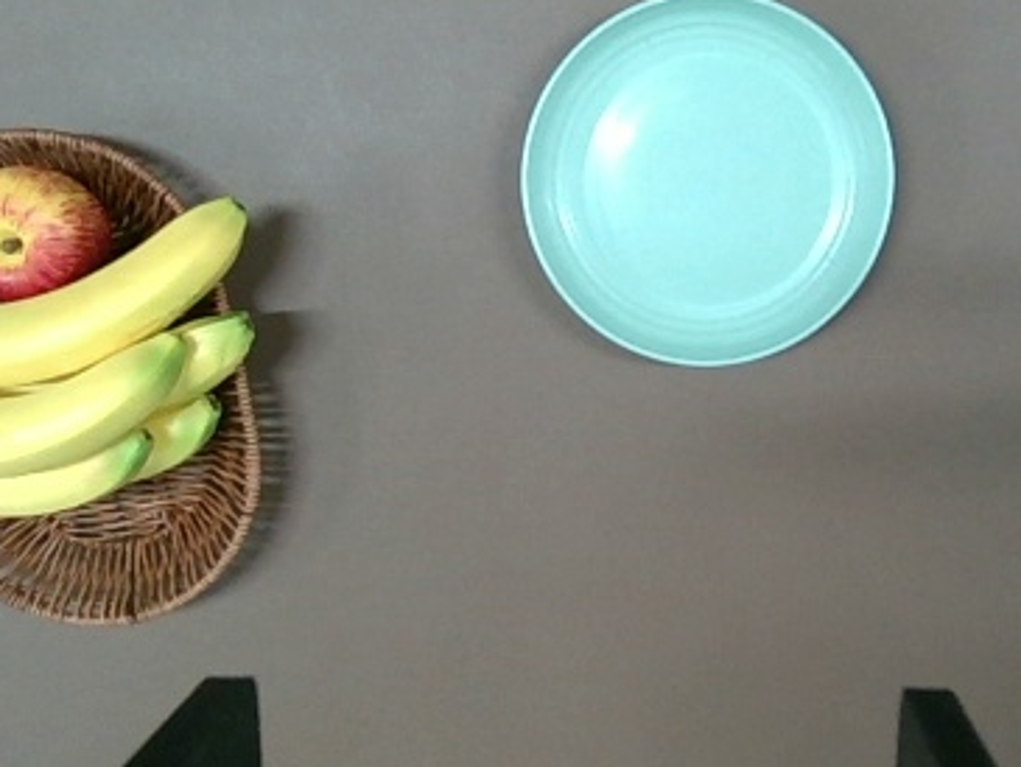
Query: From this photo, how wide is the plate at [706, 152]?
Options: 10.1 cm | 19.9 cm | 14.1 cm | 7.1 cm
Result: 19.9 cm
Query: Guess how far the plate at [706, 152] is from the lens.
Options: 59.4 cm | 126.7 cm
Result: 59.4 cm
